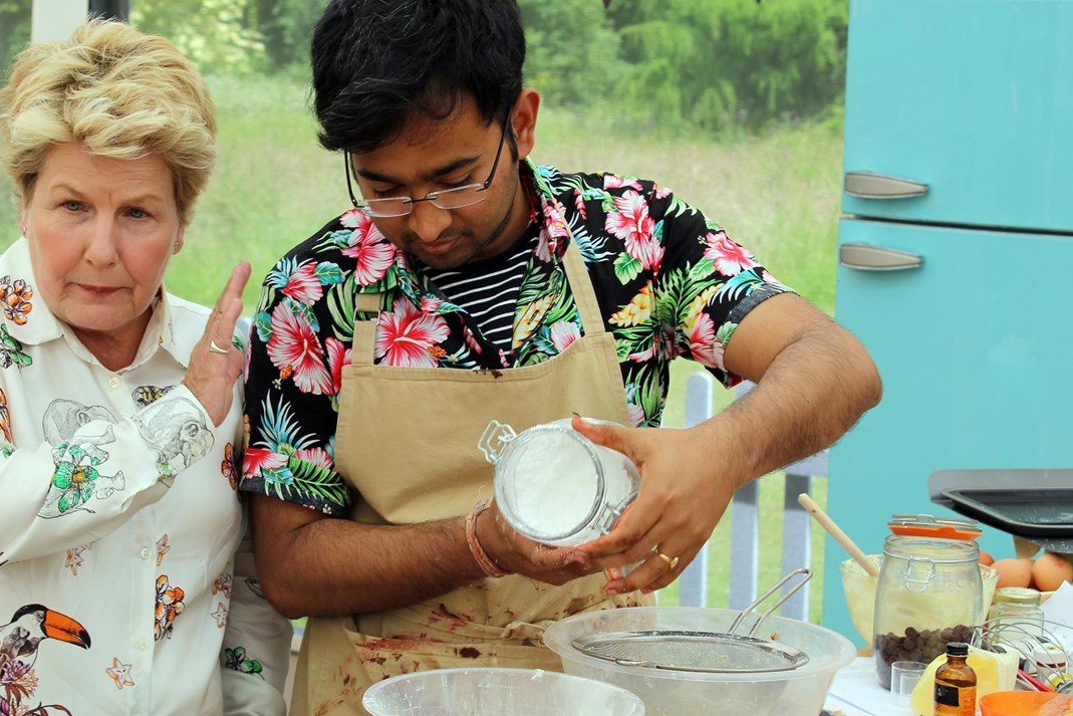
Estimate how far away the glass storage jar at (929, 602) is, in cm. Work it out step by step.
Opposite edges: (890, 535), (890, 686)
True size ≈ 18.7 cm
Size in pixels = 686 − 535 = 151 px
Focal length ≈ 1350 px
Depth = focal length × true size / size in pixels = 1350 × 18.7 / 151 = 167.2 cm
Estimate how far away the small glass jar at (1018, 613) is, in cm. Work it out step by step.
Opposite edges: (986, 624), (1043, 624)
True size ≈ 7.6 cm
Size in pixels = 1043 − 986 = 57 px
Depth = focal length × true size / size in pixels = 1350 × 7.6 / 57 = 180.0 cm
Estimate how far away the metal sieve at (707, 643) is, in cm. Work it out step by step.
Opposite edges: (575, 648), (812, 574)
True size ≈ 26.2 cm
Size in pixels = √((812 − 575)² + (648 − 574)²) = 248 px
Depth = focal length × true size / size in pixels = 1350 × 26.2 / 248 = 142.6 cm
